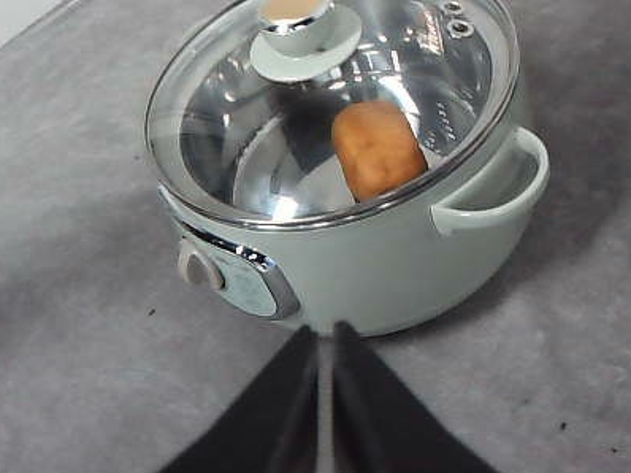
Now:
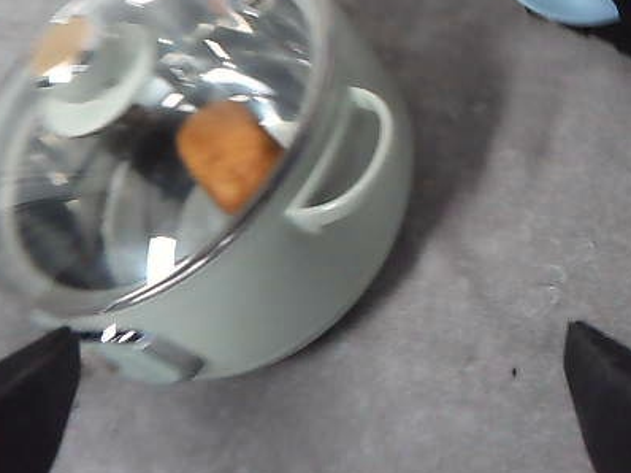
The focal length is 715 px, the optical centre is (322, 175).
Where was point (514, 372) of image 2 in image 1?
[563, 426]
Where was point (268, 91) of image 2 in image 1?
[417, 111]
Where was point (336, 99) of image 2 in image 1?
[504, 131]
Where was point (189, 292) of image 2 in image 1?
[324, 243]
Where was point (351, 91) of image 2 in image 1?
[518, 130]
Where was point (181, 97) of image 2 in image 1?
[345, 87]
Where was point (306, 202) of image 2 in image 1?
[449, 205]
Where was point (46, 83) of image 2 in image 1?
[271, 29]
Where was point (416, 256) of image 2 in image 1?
[501, 298]
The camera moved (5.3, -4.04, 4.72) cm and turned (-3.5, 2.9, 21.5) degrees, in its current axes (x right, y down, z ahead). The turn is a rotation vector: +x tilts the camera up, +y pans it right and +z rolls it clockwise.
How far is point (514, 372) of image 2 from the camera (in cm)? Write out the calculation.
Same point in image 1: (563, 426)
Lens distortion: small
With the camera's turn undone = (563, 426) rotated by (3.5, -2.9, -21.5) degrees = (585, 280)
Disparity in y = 280 - 372 = -92 px
Pixels from centre = 280 - 175 = 105 px
Depth = (focal length * move down - pixels from centre * move ahead) / disparity = (715 * (-4.04) - 105 * 4.72) / (-92) = (-2888.6 - 495.6) / (-92) = -3384.2 / (-92) = 36.8 cm
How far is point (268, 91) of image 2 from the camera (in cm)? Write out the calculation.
Same point in image 1: (417, 111)
Lens distortion: small
With the camera's turn undone = (417, 111) rotated by (3.5, -2.9, -21.5) degrees = (344, 44)
Disparity in x = 344 - 268 = 76 px
Pixels from centre = 344 - 322 = 22 px
Depth = (focal length * move right - pixels from centre * move ahead) / disparity = (715 * 5.3 - 22 * 4.72) / 76 = (3789.5 - 103.84) / 76 = 3685.66 / 76 = 48.5 cm
